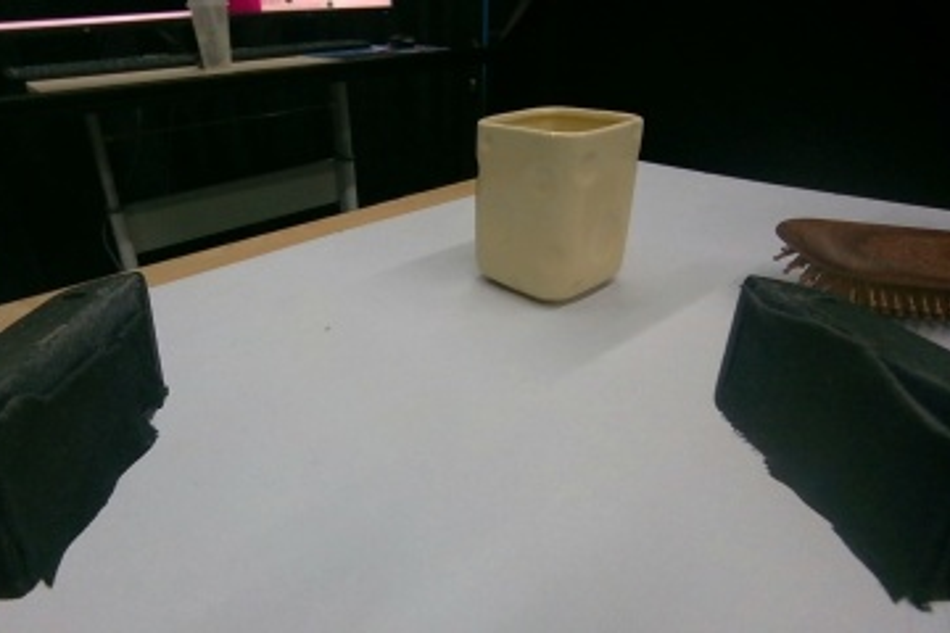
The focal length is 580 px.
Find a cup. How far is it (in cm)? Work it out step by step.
Position in the image: (555, 199)
Endpoints: (476, 197), (628, 211)
Apparent span = sqrt((628 - 476)**2 + (211 - 197)**2) = 153 px
Physical span ~ 9.8 cm
Distance = focal length * physical span / apparent span = 580 * 9.8 / 153 = 37.2 cm
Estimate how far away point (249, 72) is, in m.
1.177
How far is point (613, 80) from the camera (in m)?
0.963
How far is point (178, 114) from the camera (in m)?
1.963
